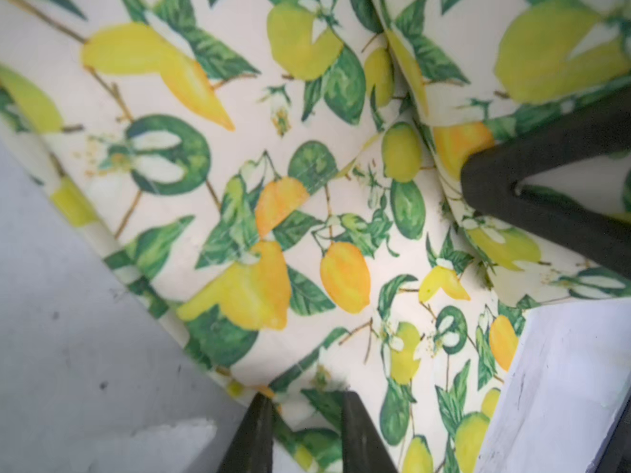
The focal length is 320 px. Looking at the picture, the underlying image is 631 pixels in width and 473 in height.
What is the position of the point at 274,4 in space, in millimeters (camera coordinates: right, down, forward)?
(-12, -61, 88)

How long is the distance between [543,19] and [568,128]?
0.085 feet

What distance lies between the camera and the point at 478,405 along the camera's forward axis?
0.527ft

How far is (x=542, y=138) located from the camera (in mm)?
91

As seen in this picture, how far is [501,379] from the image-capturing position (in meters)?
0.17

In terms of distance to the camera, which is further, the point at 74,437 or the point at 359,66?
the point at 359,66

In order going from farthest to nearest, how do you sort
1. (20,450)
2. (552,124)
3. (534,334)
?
(534,334) > (552,124) > (20,450)

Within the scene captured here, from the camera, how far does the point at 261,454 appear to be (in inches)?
2.93

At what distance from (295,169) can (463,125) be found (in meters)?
0.06

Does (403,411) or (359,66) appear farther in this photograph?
(403,411)

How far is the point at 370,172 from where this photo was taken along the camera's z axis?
11.4 cm

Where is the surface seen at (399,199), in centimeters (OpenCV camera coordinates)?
(3.1, -1.3, 12.4)

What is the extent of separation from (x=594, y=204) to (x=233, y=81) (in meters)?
0.10

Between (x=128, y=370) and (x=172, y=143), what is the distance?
5.2 cm

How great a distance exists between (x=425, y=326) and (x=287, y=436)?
0.225 feet

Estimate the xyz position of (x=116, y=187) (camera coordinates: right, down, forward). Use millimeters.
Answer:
(-45, -10, 69)

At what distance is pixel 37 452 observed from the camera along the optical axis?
0.07m

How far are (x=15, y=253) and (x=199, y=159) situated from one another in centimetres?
4.2

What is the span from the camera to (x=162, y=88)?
73 millimetres

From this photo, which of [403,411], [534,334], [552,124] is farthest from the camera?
[534,334]

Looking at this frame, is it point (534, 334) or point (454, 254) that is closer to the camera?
point (454, 254)

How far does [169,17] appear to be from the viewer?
0.238 ft

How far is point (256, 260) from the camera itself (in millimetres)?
91
